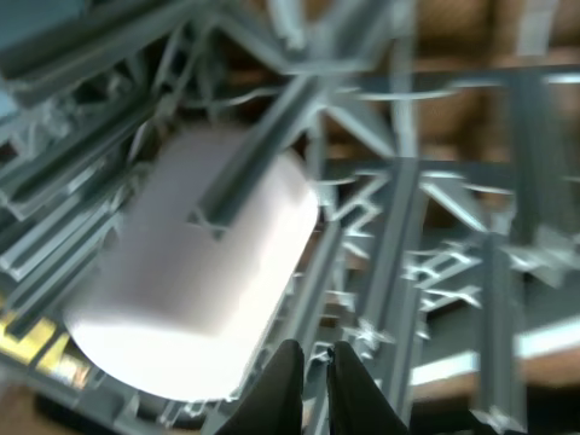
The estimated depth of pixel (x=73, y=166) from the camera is 15 cm.
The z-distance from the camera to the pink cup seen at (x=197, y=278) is 13 cm.
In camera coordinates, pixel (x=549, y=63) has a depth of 12 cm.
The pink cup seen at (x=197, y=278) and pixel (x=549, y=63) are 14 cm apart.
